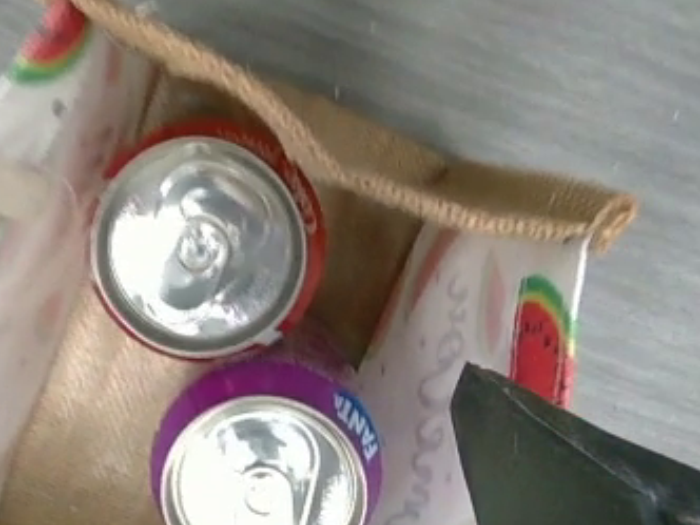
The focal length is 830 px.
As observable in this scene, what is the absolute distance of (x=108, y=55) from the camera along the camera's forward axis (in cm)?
20.0

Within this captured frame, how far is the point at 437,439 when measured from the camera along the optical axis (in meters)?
0.247

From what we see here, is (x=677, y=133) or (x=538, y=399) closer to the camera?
(x=538, y=399)

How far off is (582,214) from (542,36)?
0.160 m

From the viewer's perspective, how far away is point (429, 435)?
0.253 meters

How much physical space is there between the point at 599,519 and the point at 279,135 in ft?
0.378

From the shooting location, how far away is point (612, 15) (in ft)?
1.060

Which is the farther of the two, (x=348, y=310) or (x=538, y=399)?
(x=348, y=310)

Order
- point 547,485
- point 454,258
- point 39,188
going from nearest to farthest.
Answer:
point 547,485 → point 39,188 → point 454,258

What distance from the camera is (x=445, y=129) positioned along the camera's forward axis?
1.057 feet

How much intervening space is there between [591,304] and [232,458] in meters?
0.177

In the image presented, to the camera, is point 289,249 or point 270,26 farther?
point 270,26

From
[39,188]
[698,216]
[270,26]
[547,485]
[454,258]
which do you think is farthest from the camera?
[698,216]

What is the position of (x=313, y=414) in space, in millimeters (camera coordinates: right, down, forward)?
(-10, 39, 213)

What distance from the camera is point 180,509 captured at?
217 mm

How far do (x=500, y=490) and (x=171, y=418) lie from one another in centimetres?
11.8

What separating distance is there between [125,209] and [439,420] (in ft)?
0.365

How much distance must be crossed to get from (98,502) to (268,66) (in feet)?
0.611

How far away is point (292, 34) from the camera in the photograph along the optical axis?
0.312 m

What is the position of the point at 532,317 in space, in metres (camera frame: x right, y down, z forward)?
(0.040, 0.013, 0.195)

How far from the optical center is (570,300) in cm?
17.9

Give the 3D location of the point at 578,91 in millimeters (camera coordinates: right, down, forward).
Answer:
(84, -63, 325)

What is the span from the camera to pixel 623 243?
1.097 feet
